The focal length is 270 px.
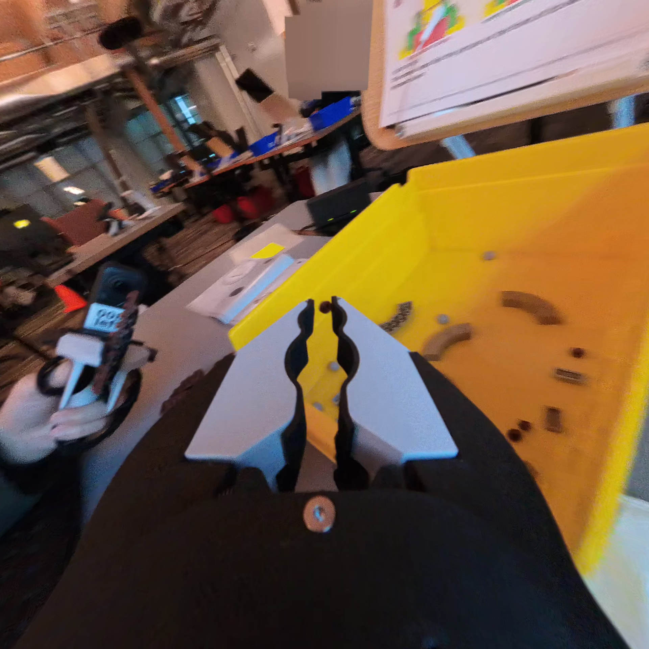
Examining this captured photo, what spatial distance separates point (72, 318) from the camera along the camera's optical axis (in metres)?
3.825

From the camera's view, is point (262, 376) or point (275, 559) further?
point (262, 376)

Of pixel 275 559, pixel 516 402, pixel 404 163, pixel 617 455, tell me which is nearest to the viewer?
pixel 275 559

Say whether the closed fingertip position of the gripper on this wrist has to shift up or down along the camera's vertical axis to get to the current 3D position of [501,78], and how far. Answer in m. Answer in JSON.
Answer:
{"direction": "up", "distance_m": 0.195}

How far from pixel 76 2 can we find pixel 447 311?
7.267 meters

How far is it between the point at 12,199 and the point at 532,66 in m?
7.773

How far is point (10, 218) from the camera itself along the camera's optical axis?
4540 mm

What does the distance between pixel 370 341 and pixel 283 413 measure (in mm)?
43

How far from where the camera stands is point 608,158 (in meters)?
0.207

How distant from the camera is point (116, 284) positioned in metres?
0.310

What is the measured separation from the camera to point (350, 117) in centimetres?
207.0

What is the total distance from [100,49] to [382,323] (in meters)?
7.666

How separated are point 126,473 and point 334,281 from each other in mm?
229

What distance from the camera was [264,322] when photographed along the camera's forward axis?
0.757ft

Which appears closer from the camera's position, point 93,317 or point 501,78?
point 501,78

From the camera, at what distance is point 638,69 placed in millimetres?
171

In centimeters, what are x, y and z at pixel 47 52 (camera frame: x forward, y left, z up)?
(443.9, 451.6, 442.8)

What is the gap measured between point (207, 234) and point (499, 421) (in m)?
4.953

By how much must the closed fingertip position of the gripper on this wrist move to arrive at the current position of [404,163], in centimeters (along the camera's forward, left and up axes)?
(286.9, -88.9, 177.5)

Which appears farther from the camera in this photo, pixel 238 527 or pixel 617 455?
pixel 617 455

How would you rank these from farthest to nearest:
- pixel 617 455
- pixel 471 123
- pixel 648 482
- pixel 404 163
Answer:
1. pixel 404 163
2. pixel 471 123
3. pixel 648 482
4. pixel 617 455

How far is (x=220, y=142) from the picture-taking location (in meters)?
3.112

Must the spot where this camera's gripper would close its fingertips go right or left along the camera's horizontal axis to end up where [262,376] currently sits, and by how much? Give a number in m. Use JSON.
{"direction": "left", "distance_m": 0.018}

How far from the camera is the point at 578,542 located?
3.06 inches

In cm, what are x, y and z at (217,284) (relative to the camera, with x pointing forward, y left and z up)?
(59.5, 23.4, 8.8)

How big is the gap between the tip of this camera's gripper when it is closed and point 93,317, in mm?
303

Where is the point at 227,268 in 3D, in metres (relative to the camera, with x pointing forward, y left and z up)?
(0.648, 0.231, 0.133)
